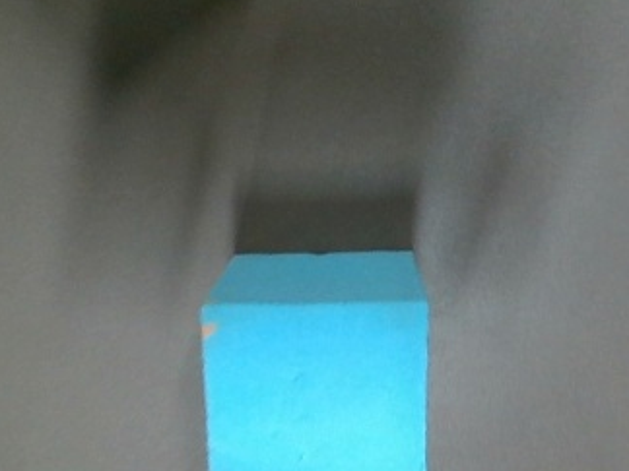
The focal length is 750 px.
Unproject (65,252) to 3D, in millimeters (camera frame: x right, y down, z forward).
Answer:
(-84, 6, 260)

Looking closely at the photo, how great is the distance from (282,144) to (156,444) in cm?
11.7

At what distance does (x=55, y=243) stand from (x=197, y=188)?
2.05 inches

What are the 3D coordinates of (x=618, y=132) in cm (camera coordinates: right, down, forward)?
(10.0, -3.4, 24.1)

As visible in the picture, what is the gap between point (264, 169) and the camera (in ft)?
0.822

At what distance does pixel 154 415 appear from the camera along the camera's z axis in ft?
0.886

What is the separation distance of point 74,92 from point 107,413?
112 millimetres

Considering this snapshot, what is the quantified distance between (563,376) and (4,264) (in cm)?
19.7

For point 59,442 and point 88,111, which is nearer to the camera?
point 88,111

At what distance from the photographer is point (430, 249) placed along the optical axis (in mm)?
252

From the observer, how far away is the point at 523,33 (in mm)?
237

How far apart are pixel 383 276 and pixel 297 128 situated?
58mm

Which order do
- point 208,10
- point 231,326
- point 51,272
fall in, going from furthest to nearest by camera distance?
point 51,272 → point 208,10 → point 231,326

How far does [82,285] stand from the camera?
0.262m

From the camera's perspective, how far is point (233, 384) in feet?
0.674

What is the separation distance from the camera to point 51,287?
26.2cm

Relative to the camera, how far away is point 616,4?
9.17 inches

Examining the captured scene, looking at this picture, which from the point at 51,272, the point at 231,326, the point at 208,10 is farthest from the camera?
the point at 51,272

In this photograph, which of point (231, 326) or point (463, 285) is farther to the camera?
point (463, 285)

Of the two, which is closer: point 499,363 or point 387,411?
point 387,411

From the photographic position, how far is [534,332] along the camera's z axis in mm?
256

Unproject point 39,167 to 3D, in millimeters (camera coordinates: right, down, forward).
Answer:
(-90, -22, 254)
